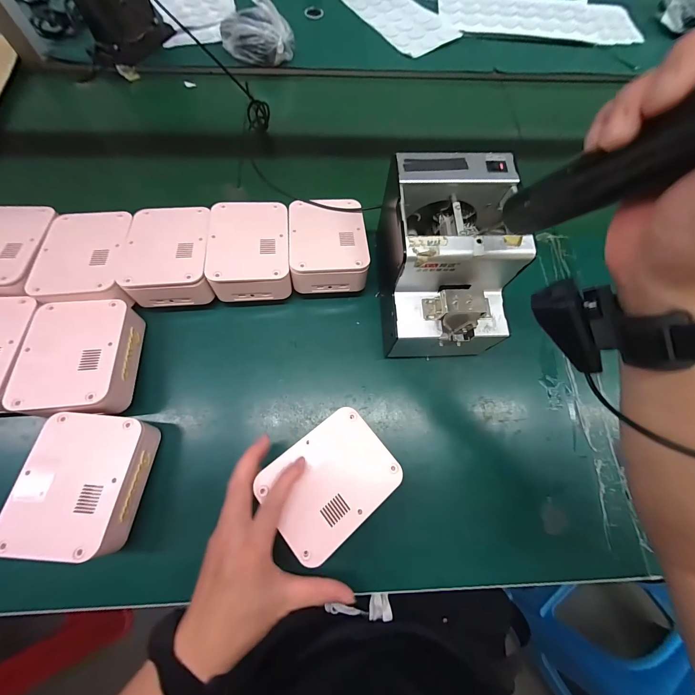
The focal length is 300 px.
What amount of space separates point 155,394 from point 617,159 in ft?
1.517

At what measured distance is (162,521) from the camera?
0.360 m

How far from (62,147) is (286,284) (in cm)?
60.6

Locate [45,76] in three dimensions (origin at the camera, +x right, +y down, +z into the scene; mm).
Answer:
(-567, -508, 571)

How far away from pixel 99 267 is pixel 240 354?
19.0cm

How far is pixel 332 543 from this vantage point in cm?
28.2

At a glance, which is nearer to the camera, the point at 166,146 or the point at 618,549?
the point at 618,549

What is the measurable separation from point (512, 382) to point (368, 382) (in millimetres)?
187

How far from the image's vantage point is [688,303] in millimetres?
151

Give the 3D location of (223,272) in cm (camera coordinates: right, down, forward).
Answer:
(-14.5, -8.7, 35.7)

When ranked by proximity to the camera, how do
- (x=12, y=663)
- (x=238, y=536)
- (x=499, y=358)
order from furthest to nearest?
(x=12, y=663), (x=499, y=358), (x=238, y=536)

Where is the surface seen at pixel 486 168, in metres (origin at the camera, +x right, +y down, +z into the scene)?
(0.140, -0.180, 0.307)

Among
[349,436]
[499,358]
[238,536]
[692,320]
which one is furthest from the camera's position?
[499,358]

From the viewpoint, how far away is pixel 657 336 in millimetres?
165

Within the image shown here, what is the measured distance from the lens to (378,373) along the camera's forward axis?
39.3 cm

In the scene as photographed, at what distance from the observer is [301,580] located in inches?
10.41

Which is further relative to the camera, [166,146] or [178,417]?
[166,146]

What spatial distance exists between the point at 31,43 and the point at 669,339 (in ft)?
3.206

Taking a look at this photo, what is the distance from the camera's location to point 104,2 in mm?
513

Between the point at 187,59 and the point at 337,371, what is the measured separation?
0.689 metres

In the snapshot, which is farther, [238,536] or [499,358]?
[499,358]

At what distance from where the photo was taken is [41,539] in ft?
0.899

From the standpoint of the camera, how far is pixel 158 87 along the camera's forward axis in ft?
1.984
